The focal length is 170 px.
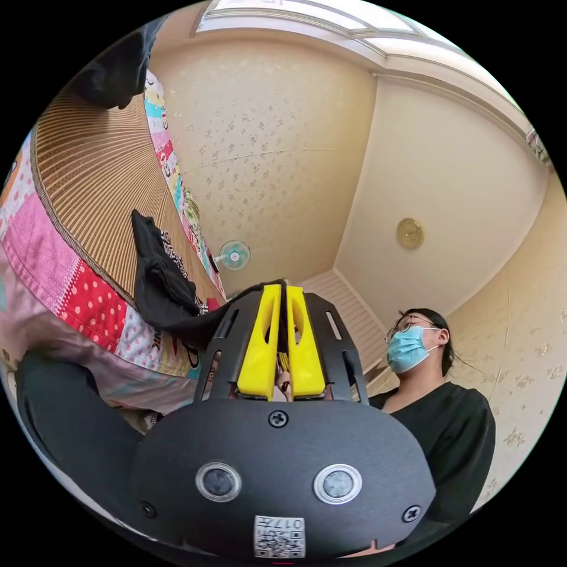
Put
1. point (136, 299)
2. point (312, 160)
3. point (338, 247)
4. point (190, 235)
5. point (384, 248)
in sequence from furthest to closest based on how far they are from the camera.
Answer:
point (338, 247)
point (384, 248)
point (312, 160)
point (190, 235)
point (136, 299)

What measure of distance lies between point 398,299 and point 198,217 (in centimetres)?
348.0

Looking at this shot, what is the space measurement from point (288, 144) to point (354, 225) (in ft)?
6.853

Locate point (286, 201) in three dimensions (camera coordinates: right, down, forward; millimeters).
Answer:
(-8, -1273, 2221)

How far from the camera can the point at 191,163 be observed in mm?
1272

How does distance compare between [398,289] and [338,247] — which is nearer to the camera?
[398,289]

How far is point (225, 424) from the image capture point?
44 mm

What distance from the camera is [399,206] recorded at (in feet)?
6.816

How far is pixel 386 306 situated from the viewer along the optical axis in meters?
3.146

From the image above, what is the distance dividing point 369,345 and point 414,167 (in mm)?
3403

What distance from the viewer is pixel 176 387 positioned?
372mm

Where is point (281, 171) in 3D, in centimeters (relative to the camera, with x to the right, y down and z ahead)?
(-6.7, -151.8, 183.1)

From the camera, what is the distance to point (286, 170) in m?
1.850

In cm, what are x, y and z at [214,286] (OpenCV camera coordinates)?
(-70.7, -3.5, 154.8)

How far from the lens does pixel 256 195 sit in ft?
6.364

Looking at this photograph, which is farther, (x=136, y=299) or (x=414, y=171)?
(x=414, y=171)

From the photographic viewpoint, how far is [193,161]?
127.2cm

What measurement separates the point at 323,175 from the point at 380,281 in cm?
225.4

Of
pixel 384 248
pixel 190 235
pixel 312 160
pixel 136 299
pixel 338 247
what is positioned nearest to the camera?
pixel 136 299

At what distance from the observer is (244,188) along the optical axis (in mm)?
1794

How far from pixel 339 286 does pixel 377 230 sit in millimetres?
1710

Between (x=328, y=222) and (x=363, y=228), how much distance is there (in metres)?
0.719

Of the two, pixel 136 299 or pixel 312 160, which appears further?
pixel 312 160
